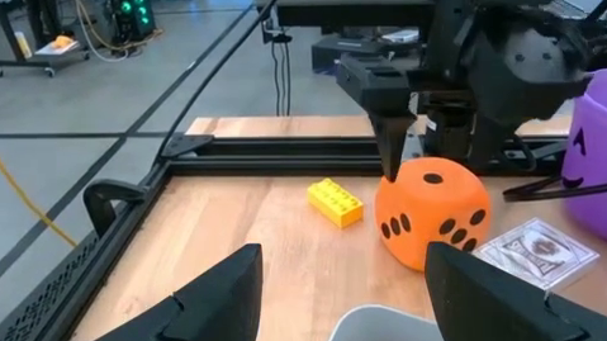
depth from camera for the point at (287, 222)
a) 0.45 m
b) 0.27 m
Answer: a
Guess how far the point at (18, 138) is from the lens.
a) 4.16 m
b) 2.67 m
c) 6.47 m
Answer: b
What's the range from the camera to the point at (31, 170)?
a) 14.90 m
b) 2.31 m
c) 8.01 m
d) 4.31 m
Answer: b
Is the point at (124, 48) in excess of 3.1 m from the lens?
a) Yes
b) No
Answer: a
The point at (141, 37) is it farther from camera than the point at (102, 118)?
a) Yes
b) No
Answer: a
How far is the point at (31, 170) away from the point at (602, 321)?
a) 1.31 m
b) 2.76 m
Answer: b
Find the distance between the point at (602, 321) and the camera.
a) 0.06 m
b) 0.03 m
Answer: a
